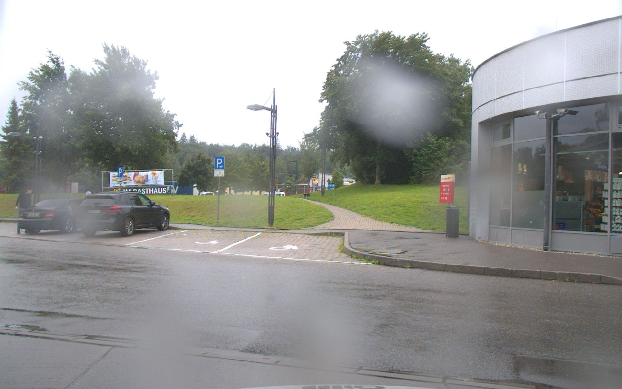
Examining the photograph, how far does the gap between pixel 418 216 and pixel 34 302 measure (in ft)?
70.6

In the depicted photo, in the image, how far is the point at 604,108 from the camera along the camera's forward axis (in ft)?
45.7

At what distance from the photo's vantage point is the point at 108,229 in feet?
63.9

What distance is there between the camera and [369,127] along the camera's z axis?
148ft

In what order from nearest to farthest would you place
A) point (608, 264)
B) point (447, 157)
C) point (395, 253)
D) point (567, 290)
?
point (567, 290)
point (608, 264)
point (395, 253)
point (447, 157)

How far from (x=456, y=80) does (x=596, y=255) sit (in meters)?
32.7

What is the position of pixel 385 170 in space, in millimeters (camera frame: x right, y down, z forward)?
(6716, -1866, 50217)

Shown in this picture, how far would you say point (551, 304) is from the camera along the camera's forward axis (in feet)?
24.7

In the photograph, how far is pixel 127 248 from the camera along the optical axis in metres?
15.6

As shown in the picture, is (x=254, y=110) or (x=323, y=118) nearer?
(x=254, y=110)

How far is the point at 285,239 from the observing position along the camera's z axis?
18.2 m

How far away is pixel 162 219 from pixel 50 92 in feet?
133

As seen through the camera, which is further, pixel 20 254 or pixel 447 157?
pixel 447 157

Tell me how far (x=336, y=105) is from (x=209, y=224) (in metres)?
21.8

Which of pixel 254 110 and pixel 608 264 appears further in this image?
pixel 254 110

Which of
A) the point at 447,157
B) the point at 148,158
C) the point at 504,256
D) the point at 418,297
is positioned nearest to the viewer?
the point at 418,297

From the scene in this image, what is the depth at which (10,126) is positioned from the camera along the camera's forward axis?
46239 millimetres

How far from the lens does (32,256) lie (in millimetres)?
20874

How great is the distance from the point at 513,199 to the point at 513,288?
22.6ft

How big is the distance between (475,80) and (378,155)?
2730cm

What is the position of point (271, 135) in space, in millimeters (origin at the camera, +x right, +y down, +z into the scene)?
(-1969, -2342, 23251)

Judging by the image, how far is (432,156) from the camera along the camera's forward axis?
134ft

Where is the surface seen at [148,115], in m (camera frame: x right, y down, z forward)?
(-16.25, -6.98, 50.74)
